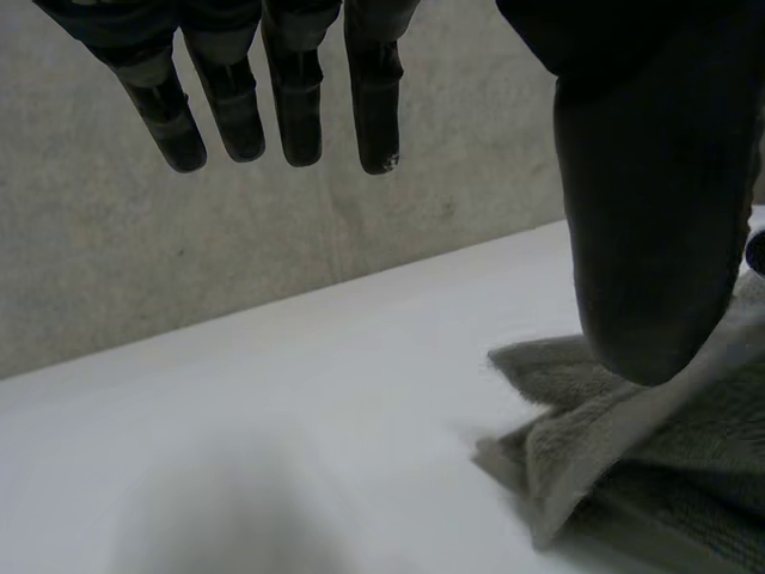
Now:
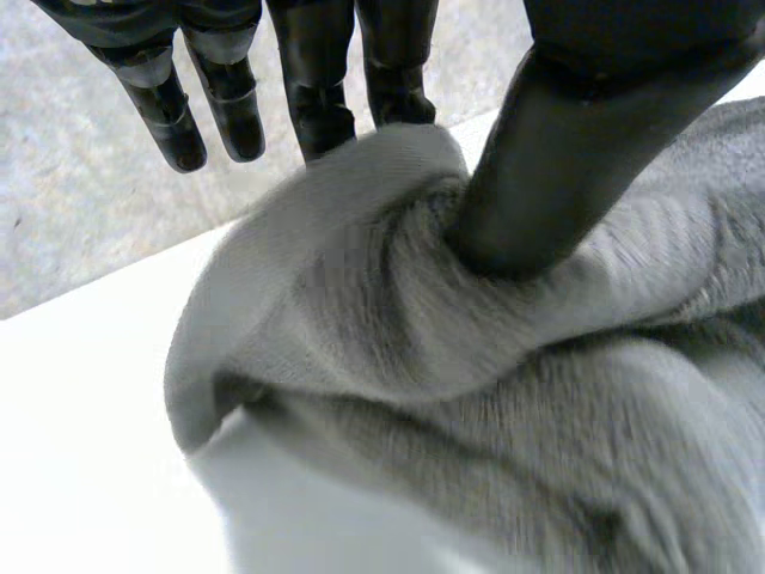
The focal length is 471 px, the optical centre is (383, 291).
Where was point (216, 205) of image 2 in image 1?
[343, 261]
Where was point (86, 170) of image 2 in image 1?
[246, 212]
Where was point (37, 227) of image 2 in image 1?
[194, 259]
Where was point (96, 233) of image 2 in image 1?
[239, 271]
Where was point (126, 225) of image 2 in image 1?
[265, 268]
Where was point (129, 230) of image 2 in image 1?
[267, 272]
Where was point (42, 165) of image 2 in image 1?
[212, 206]
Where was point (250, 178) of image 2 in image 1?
[377, 242]
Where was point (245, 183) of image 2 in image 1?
[372, 246]
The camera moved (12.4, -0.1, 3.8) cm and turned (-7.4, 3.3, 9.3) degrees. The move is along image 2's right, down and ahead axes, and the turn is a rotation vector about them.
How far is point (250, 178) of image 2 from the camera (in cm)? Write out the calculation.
Same point in image 1: (377, 242)
Lens distortion: small
With the camera's turn undone = (377, 242) rotated by (7.4, -3.3, -9.3) degrees = (336, 183)
Parallax in x = 336 - 250 = 86 px
Pixels from centre = 336 - 383 = -47 px
Depth = (focal length * move right - pixels from centre * move ahead) / parallax = (471 * 12.4 - (-47) * 3.8) / 86 = (5840.4 - (-178.6)) / 86 = 6019 / 86 = 70.0 cm
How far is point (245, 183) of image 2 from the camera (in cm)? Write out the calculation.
Same point in image 1: (372, 246)
Lens distortion: small
With the camera's turn undone = (372, 246) rotated by (7.4, -3.3, -9.3) degrees = (332, 188)
Parallax in x = 332 - 245 = 87 px
Pixels from centre = 332 - 383 = -51 px
Depth = (focal length * move right - pixels from centre * move ahead) / parallax = (471 * 12.4 - (-51) * 3.8) / 87 = (5840.4 - (-193.8)) / 87 = 6034.2 / 87 = 69.4 cm
